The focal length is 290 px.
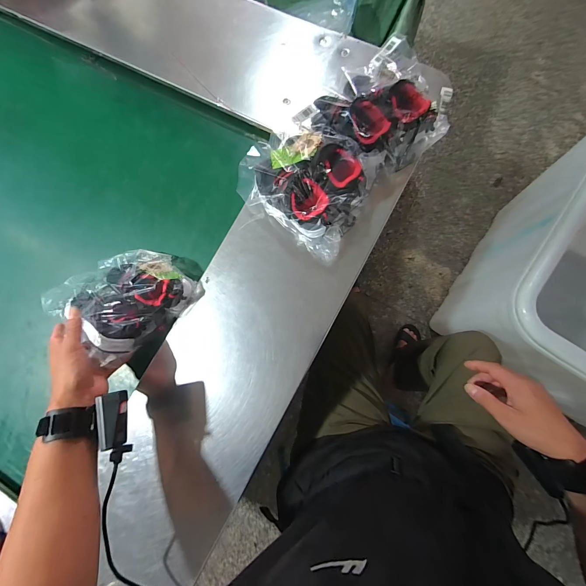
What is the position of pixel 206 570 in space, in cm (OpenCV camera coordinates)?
(-32.3, 103.3, 106.7)

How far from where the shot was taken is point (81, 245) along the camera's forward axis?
1.844 feet

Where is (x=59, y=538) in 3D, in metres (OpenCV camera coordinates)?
(-0.251, 0.264, 0.309)

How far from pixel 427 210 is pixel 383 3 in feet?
2.35

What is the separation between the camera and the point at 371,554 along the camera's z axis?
0.895 feet

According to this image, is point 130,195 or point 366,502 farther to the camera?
point 130,195

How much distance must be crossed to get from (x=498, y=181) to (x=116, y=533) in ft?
5.25

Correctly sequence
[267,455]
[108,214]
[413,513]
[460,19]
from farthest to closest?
[460,19] → [267,455] → [108,214] → [413,513]

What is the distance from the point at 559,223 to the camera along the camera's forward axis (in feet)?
1.68

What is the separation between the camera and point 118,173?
57.7 cm

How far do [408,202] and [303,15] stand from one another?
0.77 m

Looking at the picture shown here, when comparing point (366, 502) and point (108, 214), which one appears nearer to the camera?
point (366, 502)

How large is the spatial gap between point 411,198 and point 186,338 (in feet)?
3.85

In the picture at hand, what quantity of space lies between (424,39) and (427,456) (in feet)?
5.65

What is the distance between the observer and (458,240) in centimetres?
120.5

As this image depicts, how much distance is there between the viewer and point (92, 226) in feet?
1.86

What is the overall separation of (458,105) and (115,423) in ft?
5.47

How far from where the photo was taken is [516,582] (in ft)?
0.79

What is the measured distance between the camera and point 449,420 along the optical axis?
2.053 ft

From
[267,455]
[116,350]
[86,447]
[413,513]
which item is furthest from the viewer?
[267,455]

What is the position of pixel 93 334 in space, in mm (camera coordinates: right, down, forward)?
(-311, 65, 448)

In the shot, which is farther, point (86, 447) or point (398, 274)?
point (398, 274)

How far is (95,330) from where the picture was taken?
17.78 inches
